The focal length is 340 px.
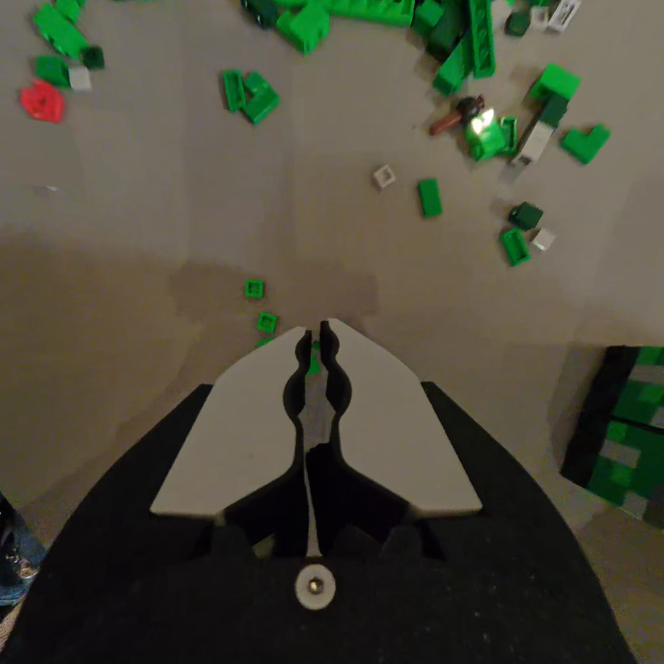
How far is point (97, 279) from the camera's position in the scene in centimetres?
15.5

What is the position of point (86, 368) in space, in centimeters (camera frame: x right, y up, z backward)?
(-11.5, -1.7, -15.3)

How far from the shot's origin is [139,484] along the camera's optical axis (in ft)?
0.215

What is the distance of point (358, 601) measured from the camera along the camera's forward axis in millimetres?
46

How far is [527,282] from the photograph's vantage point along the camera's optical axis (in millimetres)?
165

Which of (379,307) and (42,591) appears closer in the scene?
(42,591)

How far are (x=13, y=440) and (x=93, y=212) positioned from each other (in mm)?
113

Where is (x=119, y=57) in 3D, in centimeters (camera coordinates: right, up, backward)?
(-9.6, 12.3, -15.9)

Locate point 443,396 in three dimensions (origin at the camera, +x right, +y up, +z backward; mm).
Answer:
(30, -18, -91)

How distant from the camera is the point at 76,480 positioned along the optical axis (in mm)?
151

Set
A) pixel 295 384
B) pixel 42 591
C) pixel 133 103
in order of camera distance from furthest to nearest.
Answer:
1. pixel 133 103
2. pixel 295 384
3. pixel 42 591

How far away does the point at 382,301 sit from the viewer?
16.1 centimetres

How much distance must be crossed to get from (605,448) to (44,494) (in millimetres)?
254

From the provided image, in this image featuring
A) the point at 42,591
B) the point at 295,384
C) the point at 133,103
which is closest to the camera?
the point at 42,591

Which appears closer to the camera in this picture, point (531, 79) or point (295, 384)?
point (295, 384)

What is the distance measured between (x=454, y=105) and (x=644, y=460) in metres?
0.168

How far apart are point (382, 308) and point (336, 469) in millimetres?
102

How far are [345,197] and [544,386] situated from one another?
0.130m

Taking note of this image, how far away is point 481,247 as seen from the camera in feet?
0.538

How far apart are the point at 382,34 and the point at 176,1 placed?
0.094 metres

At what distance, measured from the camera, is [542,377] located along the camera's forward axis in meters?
0.163

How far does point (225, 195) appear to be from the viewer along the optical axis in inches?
6.27

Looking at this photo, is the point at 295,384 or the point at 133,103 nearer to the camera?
the point at 295,384
